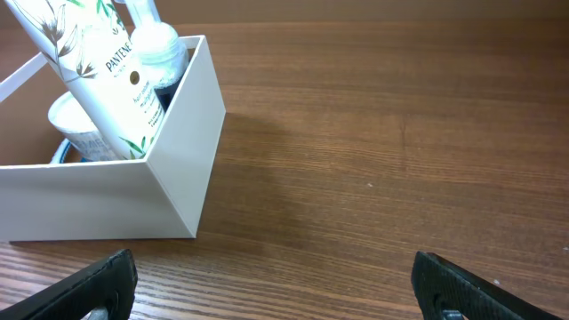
Prompt: Would you say the surface at column 479, row 270 sits under 42 centimetres away from the camera? Answer yes or no.
Response: yes

Prompt: What distance is the surface at column 556, row 154 from the camera at? Use centimeters.
Response: 28.7 centimetres

Prompt: the surface at column 500, row 214 vs the surface at column 484, row 122, which is further away
Response: the surface at column 484, row 122

Prompt: Which has the lower depth value, the surface at column 544, row 52 or the surface at column 392, row 276?
Response: the surface at column 392, row 276

Prompt: what's the real distance the surface at column 500, row 214 to the surface at column 499, row 237
Use centimeters.
Response: 2.5 centimetres

